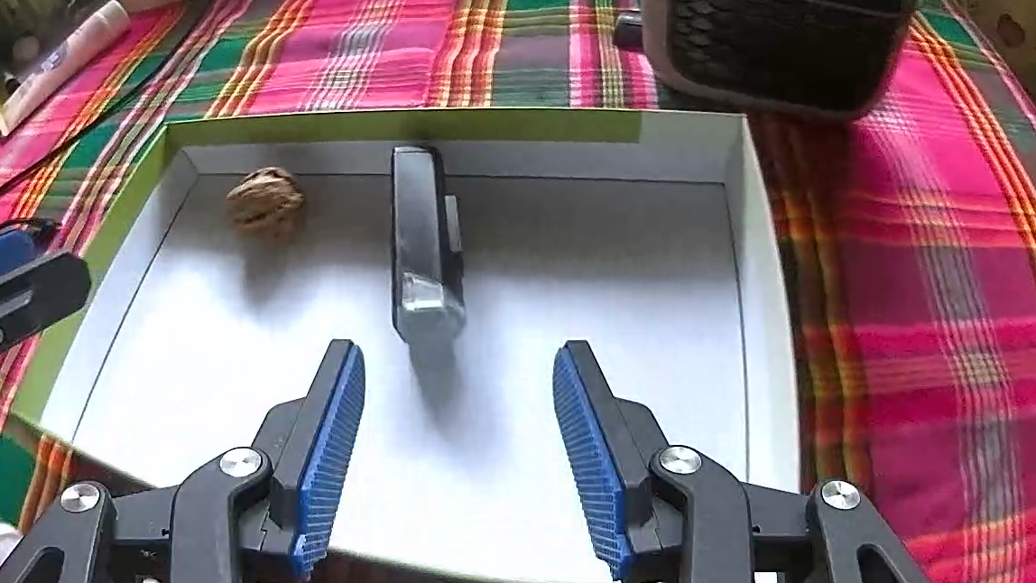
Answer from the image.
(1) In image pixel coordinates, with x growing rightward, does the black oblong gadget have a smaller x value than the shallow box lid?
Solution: yes
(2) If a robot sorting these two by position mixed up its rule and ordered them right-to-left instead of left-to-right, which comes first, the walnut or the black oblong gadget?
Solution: the black oblong gadget
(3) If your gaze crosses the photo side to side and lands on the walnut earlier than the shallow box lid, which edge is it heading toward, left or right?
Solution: right
